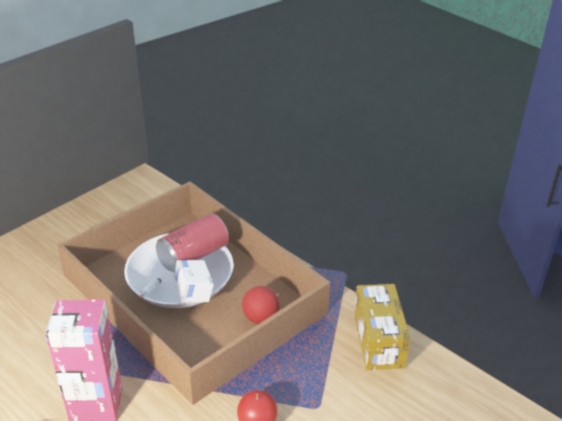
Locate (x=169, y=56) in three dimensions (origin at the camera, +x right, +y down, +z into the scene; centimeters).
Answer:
(-56.5, -78.4, 370.6)

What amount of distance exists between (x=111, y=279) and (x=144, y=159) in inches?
15.42

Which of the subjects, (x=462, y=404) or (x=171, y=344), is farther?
(x=171, y=344)

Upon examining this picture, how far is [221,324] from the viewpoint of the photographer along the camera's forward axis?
126.9cm

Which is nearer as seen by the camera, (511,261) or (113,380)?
(113,380)

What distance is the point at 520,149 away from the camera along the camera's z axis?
2.422 metres

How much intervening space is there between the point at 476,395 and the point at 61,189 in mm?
913

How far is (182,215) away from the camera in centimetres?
150.3

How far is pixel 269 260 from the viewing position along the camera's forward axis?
1.361 metres

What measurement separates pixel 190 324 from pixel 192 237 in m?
0.152

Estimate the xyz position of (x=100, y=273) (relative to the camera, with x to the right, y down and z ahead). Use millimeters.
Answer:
(-339, 118, 1368)

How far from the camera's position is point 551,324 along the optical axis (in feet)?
7.399

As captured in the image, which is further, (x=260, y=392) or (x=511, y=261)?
(x=511, y=261)

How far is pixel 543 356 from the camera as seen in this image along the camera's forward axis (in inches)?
84.78

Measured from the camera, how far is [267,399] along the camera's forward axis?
3.546 ft

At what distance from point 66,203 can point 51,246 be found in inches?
5.41

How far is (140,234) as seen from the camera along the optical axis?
56.94 inches
